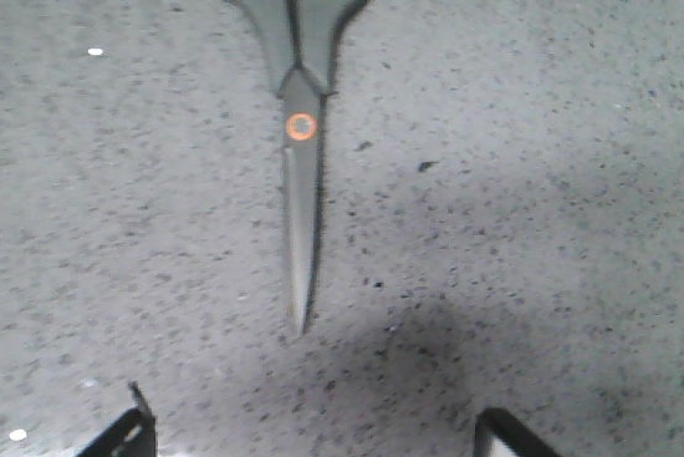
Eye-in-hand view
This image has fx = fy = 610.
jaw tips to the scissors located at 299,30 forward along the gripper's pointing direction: 17 cm
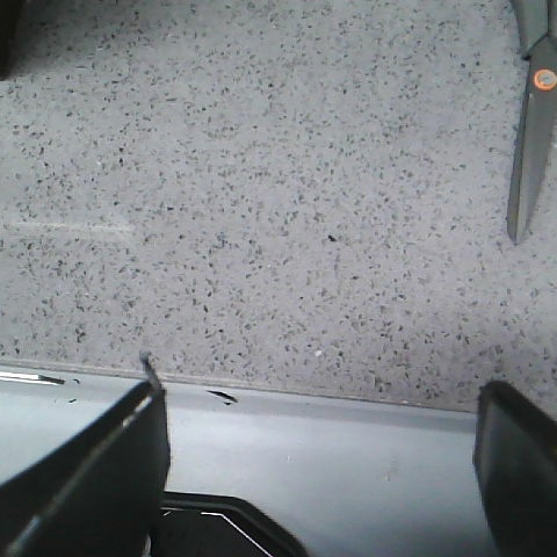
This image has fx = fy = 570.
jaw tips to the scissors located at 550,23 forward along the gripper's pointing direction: 20 cm
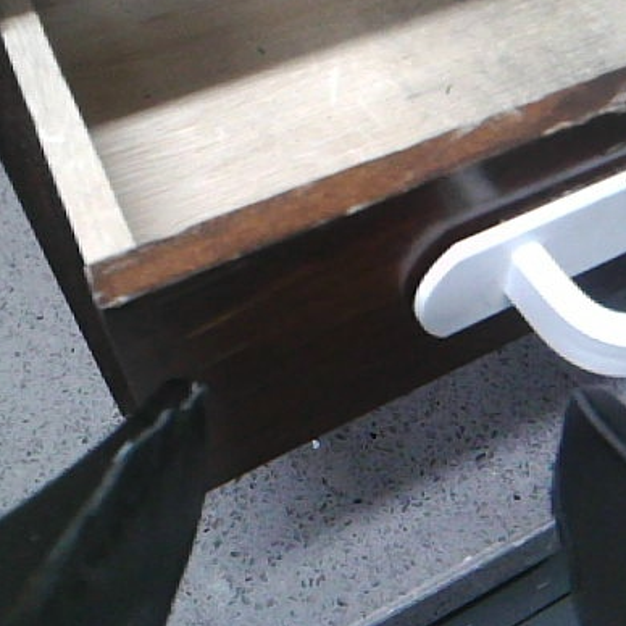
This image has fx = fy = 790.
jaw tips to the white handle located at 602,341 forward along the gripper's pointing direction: 3 cm
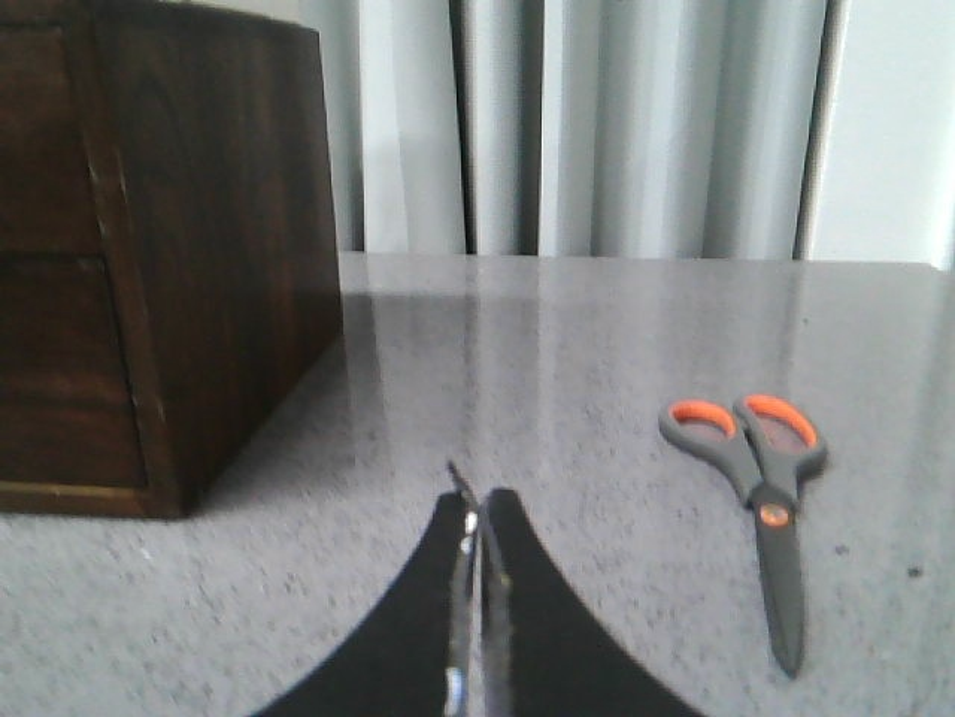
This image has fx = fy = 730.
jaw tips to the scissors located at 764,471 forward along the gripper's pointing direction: 20 cm
